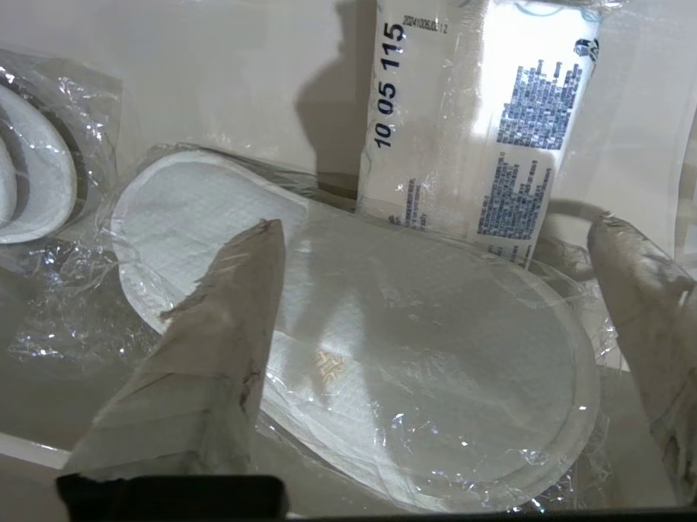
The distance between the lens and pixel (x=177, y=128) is 30.0 cm.
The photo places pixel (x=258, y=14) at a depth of 25.3 cm.
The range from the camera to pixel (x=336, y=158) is 27.8 cm.
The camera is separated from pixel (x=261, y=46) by 26.1 cm.
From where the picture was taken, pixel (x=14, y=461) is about 23.2 cm away.
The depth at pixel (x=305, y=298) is 22.7 cm.
